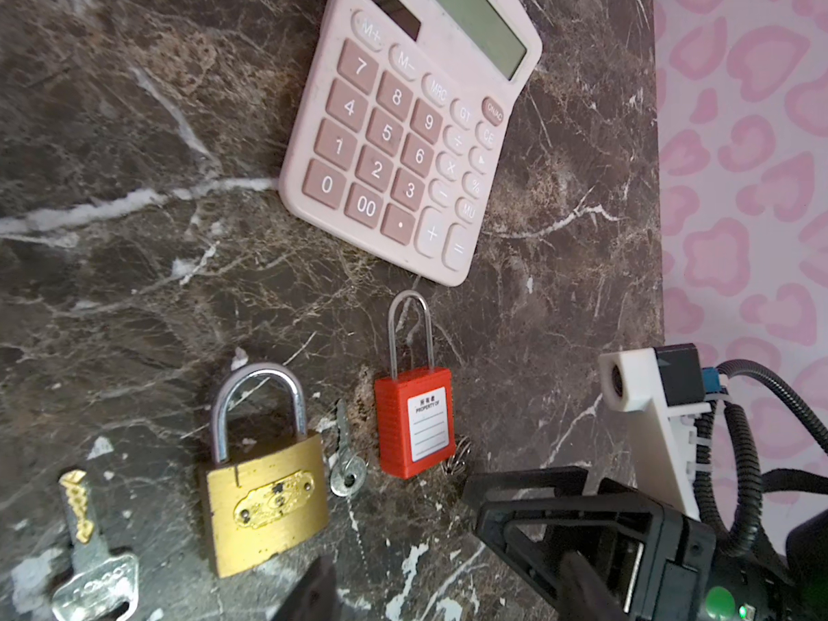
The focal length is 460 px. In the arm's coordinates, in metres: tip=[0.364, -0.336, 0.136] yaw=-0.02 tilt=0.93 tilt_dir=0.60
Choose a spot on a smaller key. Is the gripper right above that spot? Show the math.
Smaller key: at (347, 463)
Spot straight below the gripper: (212, 470)
Gap right in the image: about 0.067 m
Gap up in the image: about -0.013 m
Image right, in the arm's axes = (cos(yaw), sin(yaw)) = (cos(-0.02), sin(-0.02)) = (1.000, -0.020)
Image up, in the arm's axes = (-sin(yaw), cos(yaw)) = (0.020, 1.000)
Move = gap right * image right + gap up * image up = 0.067 * (1.000, -0.020) + (-0.013) * (0.020, 1.000) = (0.067, -0.014) m
Target = tip + move = (0.364, -0.336) + (0.067, -0.014) = (0.431, -0.350) m
Length of the move = sqrt(0.067^2 + (-0.014)^2) = 0.068 m
Lined up (within 0.02 m)? 0.068 >= 0.02, so no
